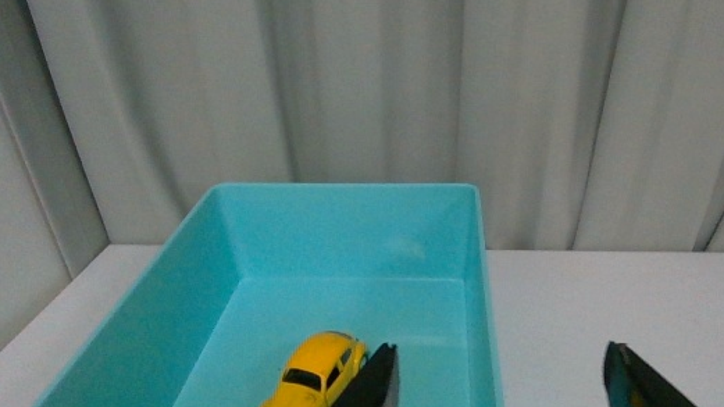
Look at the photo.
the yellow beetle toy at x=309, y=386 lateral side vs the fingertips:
Left
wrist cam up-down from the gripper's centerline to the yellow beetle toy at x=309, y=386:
Down: 218 millimetres
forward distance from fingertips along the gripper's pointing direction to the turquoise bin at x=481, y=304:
225 millimetres
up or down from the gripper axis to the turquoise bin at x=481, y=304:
Down
